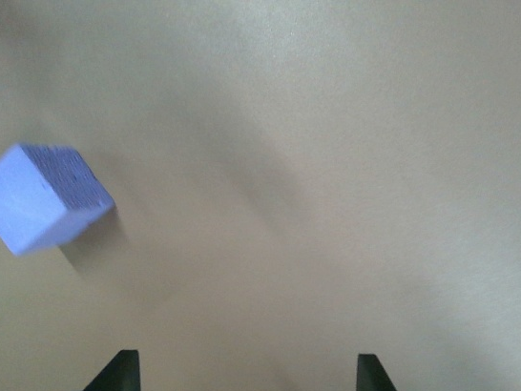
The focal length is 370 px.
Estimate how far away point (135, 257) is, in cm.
31.9
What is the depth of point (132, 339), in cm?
33.4
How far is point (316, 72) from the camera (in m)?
0.269
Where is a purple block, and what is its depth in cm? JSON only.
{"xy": [38, 195], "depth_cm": 26.1}
